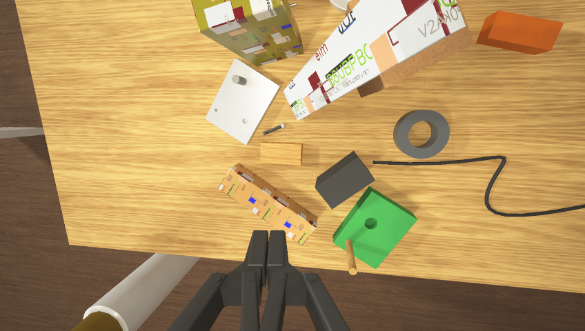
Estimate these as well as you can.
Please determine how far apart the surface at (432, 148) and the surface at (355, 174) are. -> Around 10 centimetres
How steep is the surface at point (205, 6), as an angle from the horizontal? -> Around 0 degrees
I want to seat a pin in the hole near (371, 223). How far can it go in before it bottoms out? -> Around 1 centimetre
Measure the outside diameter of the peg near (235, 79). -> Around 1 centimetre
